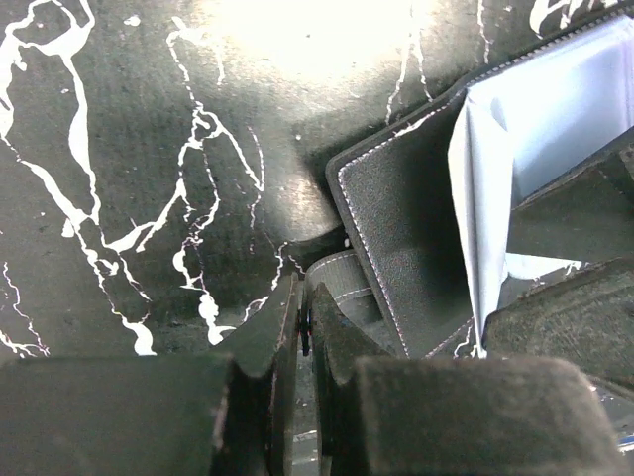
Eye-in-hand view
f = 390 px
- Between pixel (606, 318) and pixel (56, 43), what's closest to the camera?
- Pixel (606, 318)
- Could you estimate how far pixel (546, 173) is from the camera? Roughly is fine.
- About 17 centimeters
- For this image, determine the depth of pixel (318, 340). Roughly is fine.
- About 9 centimeters
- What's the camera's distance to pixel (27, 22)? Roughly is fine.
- About 13 centimeters
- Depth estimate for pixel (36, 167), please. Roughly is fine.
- About 14 centimeters
